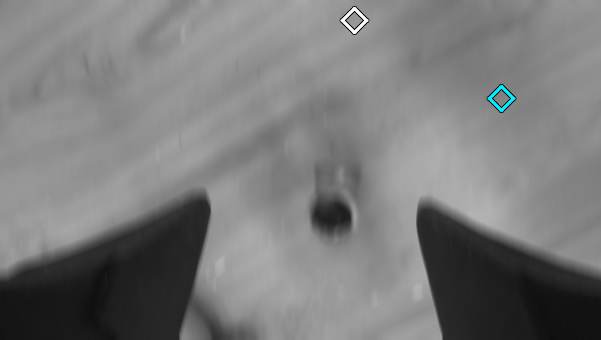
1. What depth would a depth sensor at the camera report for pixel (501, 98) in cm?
20.2
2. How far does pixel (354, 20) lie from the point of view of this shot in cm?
21.1
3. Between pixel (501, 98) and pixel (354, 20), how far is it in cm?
9.8
